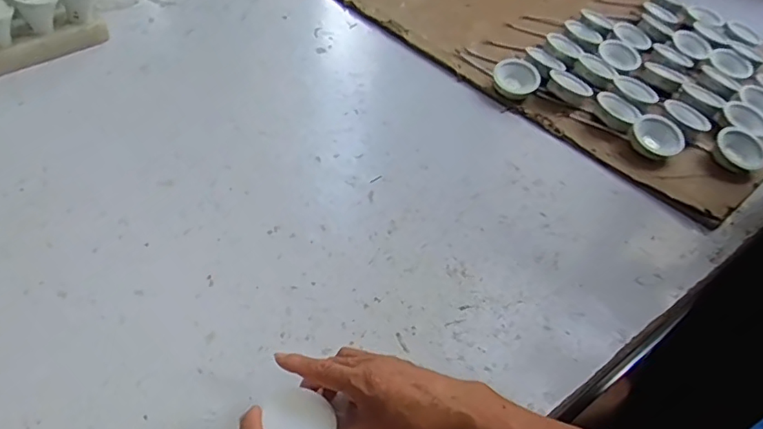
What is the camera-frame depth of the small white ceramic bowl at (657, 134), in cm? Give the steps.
Edges: (629, 137), (684, 137)
Physical span across the line of sight ≈ 8.1 cm
Span in pixels = 684 - 629 = 55 px
Focal length ≈ 530 px
Distance = focal length * physical span / span in pixels = 530 * 8.1 / 55 = 78.1 cm
